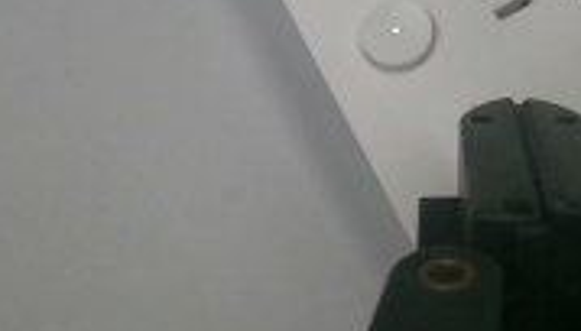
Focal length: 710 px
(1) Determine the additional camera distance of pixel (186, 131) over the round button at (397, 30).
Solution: 4.5 cm
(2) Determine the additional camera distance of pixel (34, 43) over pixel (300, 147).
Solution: 2.6 cm
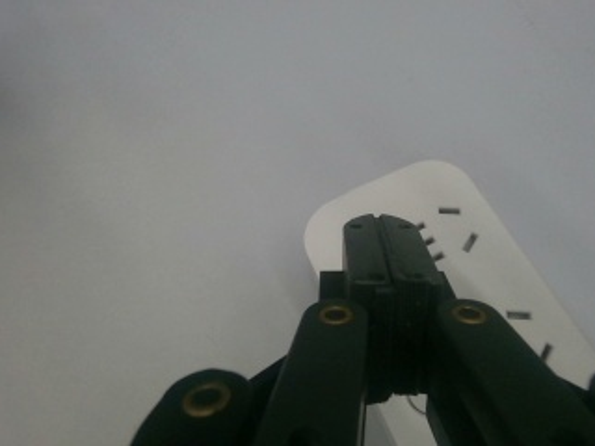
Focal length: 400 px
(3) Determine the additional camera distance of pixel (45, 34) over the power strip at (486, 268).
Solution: 13.4 cm
